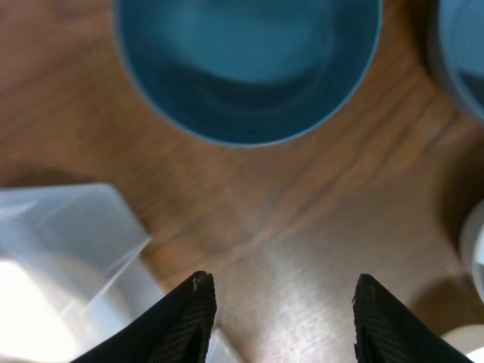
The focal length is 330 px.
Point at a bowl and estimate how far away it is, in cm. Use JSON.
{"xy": [246, 67], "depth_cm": 26.4}
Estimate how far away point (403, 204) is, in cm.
27.5
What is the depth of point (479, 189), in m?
0.270
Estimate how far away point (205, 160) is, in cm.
27.6
